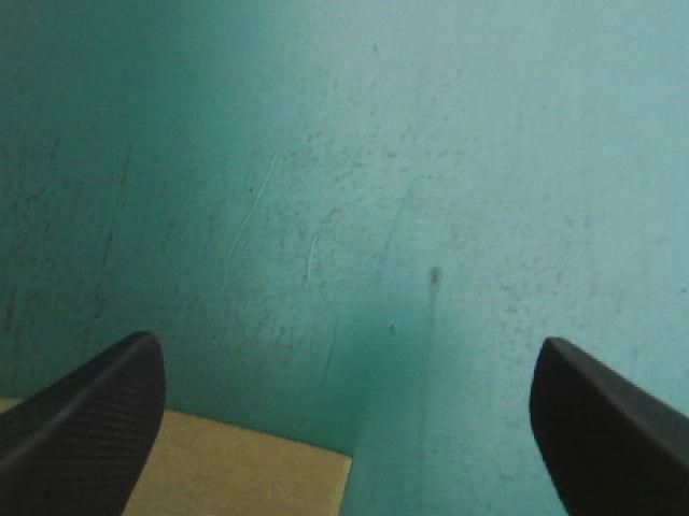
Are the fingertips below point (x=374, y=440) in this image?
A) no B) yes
A
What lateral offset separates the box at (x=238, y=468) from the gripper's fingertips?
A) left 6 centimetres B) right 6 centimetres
A
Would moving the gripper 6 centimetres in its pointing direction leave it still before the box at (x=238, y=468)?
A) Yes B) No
A
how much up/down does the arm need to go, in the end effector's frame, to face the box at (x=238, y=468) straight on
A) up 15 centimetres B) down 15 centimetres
B
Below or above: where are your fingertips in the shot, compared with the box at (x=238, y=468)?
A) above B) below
A
